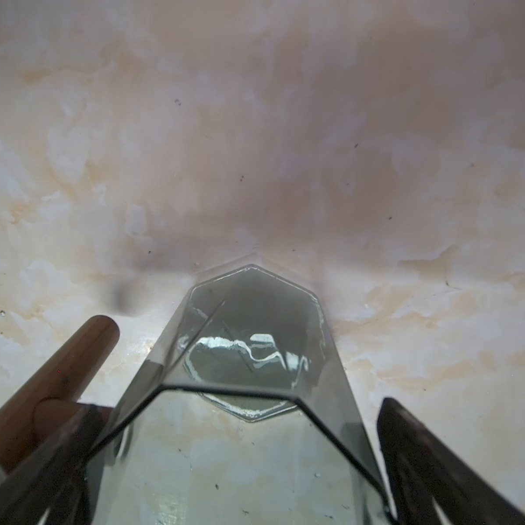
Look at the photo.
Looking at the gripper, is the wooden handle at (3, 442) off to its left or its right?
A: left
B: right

A

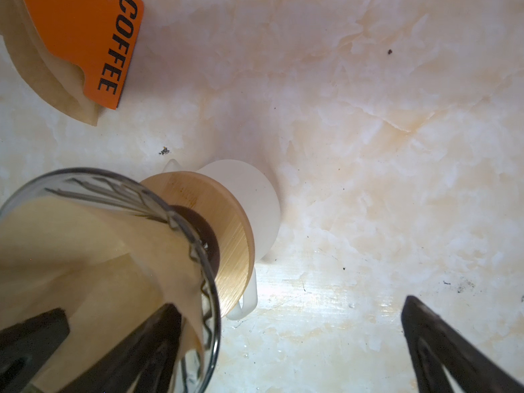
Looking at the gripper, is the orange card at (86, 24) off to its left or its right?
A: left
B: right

A

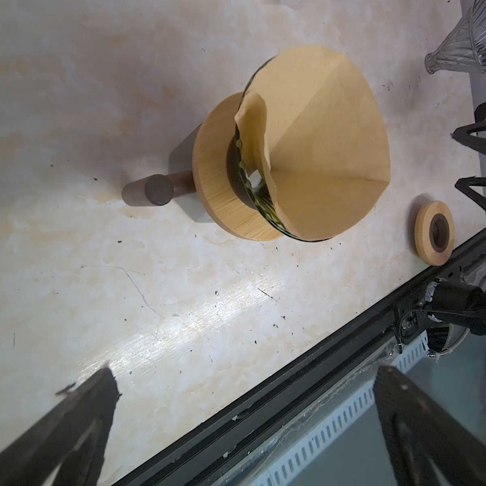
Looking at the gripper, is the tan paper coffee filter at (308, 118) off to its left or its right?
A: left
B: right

B

